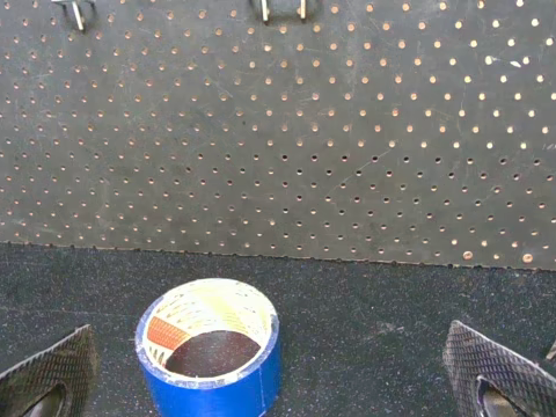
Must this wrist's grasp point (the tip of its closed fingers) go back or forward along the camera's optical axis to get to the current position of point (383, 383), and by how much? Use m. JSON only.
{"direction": "forward", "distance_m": 0.154}

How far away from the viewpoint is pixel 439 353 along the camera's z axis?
0.893 feet

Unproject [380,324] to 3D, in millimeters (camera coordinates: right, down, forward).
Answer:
(80, 91, 297)

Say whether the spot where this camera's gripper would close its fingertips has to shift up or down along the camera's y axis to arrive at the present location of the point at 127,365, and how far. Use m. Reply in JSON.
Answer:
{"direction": "down", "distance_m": 0.083}

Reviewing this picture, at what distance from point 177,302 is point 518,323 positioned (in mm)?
258

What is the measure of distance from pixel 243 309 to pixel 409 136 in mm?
189

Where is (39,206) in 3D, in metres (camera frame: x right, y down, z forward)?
(-0.248, -0.002, 0.390)

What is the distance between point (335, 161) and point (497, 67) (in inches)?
5.38

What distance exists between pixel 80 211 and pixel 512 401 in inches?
15.77

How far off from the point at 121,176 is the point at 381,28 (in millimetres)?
262

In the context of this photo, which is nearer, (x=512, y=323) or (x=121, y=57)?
(x=512, y=323)

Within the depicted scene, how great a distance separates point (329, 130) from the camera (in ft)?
1.036

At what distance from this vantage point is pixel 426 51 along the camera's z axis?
28.2 cm

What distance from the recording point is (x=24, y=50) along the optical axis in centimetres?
32.3

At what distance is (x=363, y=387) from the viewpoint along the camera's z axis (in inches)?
9.90

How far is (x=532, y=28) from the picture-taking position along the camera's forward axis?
267mm

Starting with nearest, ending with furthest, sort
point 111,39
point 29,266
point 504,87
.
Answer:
point 504,87, point 111,39, point 29,266

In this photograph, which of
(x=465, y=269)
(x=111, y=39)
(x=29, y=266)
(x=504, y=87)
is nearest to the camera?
(x=504, y=87)

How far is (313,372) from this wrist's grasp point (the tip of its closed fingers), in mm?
184

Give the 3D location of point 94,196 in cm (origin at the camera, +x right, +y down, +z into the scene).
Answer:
(-18.4, -1.2, 37.6)

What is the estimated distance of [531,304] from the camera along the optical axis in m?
0.310

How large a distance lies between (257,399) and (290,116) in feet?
0.695

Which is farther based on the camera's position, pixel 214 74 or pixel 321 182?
pixel 321 182

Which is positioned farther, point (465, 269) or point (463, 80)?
point (465, 269)

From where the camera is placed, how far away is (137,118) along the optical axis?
33.5cm

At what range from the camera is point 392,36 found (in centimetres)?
28.1

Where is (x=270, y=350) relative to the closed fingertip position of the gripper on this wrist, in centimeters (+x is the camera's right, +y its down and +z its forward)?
(-0.3, 5.3, 12.5)
